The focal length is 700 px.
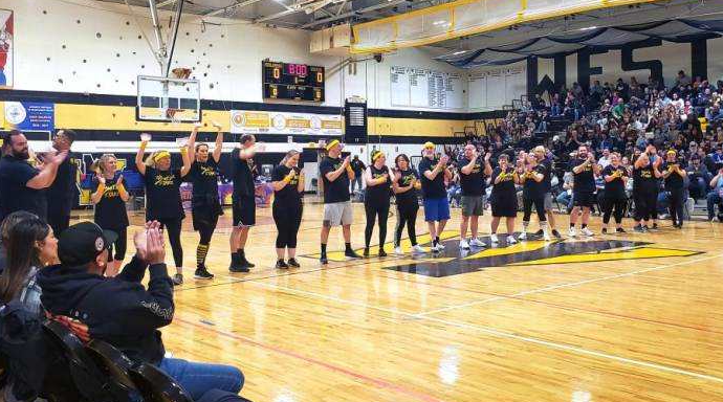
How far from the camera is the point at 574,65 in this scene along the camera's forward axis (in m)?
26.0

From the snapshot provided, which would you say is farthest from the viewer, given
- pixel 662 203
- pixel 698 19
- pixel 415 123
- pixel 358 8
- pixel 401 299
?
pixel 415 123

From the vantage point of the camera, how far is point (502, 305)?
22.1ft

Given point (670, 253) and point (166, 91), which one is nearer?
point (670, 253)

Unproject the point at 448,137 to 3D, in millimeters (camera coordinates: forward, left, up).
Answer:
(29151, -3649, 2647)

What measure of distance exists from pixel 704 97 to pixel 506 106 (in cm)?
865

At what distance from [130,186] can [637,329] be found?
16.7 m

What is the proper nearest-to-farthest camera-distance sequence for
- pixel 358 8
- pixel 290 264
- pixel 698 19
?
1. pixel 290 264
2. pixel 698 19
3. pixel 358 8

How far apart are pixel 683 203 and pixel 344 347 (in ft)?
38.9

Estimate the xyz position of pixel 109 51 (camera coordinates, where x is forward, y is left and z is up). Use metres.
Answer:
(20.12, 7.35, 4.35)

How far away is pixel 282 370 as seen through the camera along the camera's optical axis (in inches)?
183

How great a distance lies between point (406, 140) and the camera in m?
27.5

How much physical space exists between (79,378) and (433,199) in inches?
312

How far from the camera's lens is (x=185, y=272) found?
8.97 meters

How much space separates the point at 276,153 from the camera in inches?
940

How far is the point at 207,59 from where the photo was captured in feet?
72.5

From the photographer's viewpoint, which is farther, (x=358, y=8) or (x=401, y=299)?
(x=358, y=8)

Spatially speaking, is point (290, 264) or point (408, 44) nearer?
point (290, 264)

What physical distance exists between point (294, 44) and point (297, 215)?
1644 cm

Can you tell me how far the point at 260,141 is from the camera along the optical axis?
919 inches

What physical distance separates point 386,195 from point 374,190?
194 millimetres

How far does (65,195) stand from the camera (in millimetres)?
6400

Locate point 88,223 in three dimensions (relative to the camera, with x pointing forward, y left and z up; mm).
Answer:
(2847, 1125, -93)
